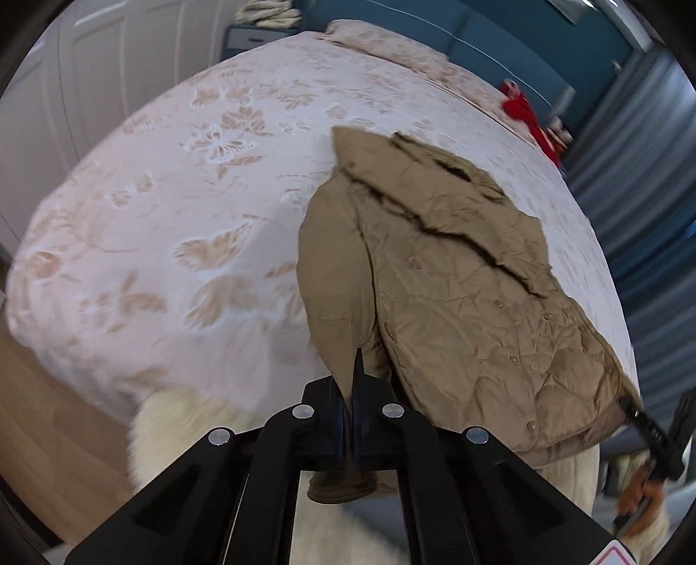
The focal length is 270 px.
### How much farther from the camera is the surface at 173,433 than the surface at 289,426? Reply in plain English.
The additional distance from the camera to the surface at 173,433, beyond the surface at 289,426, is 4.3 inches.

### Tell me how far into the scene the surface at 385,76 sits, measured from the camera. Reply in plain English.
The estimated depth of the surface at 385,76 from the camera is 31.9 inches.

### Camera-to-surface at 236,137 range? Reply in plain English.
The z-distance from the camera to the surface at 236,137 is 14.6 inches.

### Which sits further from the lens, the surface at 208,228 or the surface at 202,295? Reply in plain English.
Between the surface at 202,295 and the surface at 208,228, the object deeper in the scene is the surface at 208,228.

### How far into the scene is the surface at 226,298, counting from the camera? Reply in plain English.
As far as I can tell, the surface at 226,298 is 9.9 inches from the camera.

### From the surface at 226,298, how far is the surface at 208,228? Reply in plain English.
The 3D distance between the surface at 226,298 and the surface at 208,228 comes to 3.8 inches.

